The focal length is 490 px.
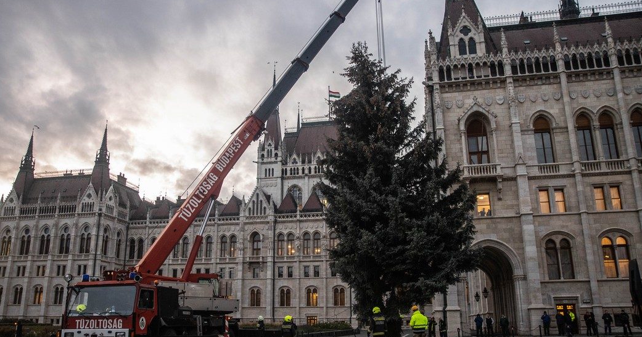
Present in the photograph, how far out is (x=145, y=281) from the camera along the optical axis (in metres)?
14.9

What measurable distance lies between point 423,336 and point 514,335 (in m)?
15.2

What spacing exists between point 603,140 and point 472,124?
24.7 feet

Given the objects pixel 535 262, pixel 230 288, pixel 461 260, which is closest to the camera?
pixel 461 260

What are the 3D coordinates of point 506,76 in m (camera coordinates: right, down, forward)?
(11.28, -5.65, 29.77)

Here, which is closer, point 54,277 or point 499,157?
point 499,157

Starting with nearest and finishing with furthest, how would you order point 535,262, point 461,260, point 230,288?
point 461,260 → point 535,262 → point 230,288

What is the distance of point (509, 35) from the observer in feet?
109

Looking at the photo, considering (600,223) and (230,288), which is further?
(230,288)

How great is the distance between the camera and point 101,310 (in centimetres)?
1253

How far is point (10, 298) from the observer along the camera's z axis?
6392 cm

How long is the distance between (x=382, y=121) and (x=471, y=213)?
10298mm

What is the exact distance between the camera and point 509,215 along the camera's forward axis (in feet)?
90.8

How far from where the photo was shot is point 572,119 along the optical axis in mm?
28867

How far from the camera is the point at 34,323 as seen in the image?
178ft

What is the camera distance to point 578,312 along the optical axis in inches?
1029

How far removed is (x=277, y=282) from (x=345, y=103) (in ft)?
136

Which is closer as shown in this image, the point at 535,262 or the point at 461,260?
the point at 461,260

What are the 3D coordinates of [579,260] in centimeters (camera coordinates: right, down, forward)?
(1405, 503, 2683)

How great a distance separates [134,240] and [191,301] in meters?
57.4

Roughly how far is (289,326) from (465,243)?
7930mm

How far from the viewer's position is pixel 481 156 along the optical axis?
29.3 m

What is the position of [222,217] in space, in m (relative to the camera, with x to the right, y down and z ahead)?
(-12.83, 6.32, 62.89)
